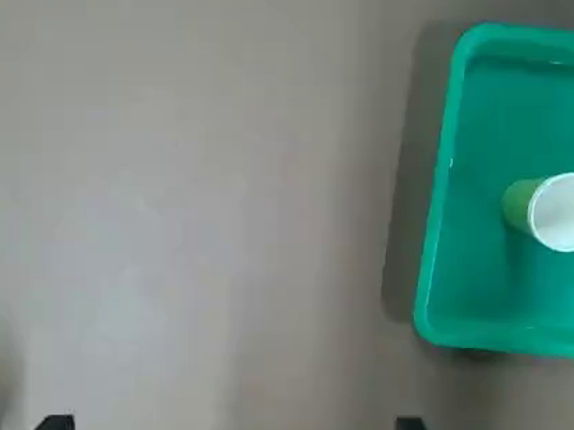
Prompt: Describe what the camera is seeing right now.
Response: A green plastic tray with a small green and white cup lying in it sits at the right side of a plain greyish surface, with dark gripper tips just showing along the bottom edge.

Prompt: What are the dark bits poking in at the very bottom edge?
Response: Probably the gripper's fingertips

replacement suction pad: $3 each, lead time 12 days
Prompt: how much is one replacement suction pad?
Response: $3

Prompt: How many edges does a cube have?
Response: 12 edges

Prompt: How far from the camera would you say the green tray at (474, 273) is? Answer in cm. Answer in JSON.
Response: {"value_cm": 60.0}

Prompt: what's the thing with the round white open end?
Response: It looks like a small cup lying on its side.

